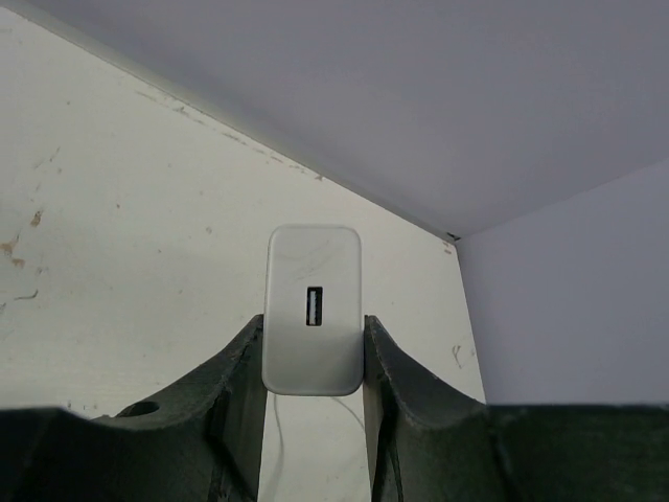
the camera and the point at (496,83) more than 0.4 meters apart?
Yes.

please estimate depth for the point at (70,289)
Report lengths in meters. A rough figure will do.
0.34

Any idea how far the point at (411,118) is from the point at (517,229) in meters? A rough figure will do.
0.46

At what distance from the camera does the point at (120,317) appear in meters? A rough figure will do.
0.36

